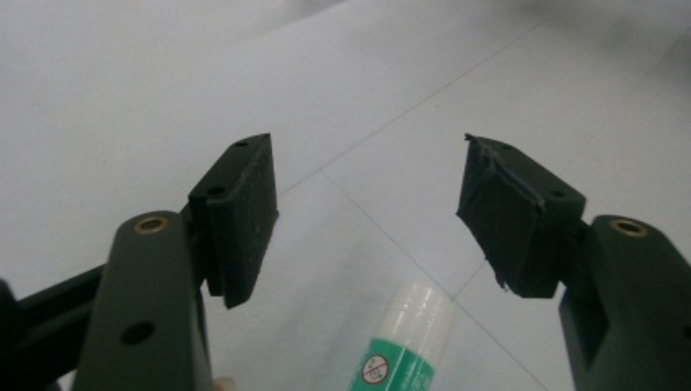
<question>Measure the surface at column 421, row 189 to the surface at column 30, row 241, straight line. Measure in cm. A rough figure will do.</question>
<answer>Around 18 centimetres</answer>
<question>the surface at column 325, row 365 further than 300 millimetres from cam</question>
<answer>No</answer>
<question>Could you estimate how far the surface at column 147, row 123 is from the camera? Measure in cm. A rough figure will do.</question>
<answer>Around 19 centimetres</answer>
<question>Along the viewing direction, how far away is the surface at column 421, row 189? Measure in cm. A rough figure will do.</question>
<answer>Around 19 centimetres</answer>
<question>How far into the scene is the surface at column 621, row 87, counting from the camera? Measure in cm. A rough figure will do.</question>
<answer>Around 27 centimetres</answer>
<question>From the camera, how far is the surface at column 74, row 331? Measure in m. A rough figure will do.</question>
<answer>Around 0.06 metres</answer>
